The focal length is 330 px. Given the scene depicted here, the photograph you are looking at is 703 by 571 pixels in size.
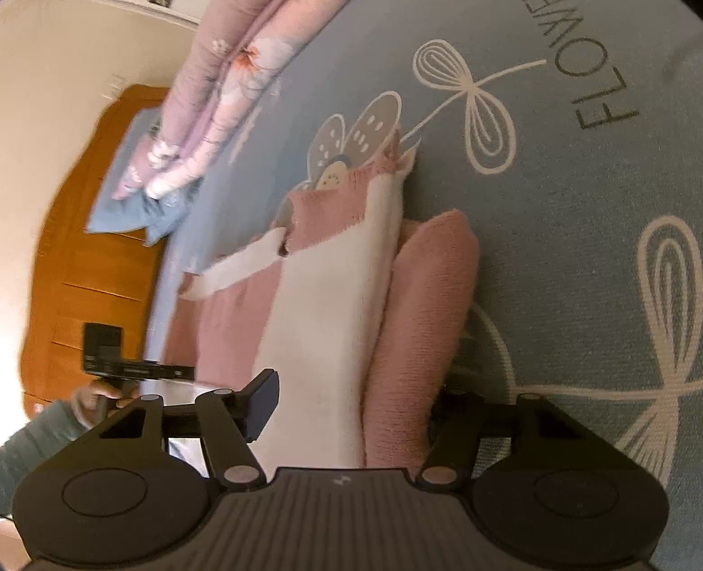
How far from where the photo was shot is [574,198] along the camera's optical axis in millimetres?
99

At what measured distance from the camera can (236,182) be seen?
1.696 ft

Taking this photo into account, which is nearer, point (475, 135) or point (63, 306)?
point (475, 135)

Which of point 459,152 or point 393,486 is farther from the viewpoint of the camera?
point 459,152

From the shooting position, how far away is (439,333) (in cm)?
11.1

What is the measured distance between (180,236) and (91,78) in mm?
1250

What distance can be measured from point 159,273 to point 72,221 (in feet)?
1.68

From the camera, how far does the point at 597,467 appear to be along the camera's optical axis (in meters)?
0.05

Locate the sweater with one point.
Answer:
(335, 278)

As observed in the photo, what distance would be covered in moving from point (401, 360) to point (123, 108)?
72.67 inches

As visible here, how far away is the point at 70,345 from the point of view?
1.01m

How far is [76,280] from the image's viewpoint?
1066 mm

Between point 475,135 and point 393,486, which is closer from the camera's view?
point 393,486

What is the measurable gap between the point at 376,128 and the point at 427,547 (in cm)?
23.3

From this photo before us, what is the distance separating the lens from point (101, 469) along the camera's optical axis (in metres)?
0.04

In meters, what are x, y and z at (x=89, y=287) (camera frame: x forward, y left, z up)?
(1.090, 1.085, 0.006)

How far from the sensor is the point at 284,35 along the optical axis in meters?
0.44

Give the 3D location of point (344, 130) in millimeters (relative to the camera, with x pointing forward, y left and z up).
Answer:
(255, 4, 126)

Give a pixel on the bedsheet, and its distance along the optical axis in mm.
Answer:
(577, 269), 95 mm
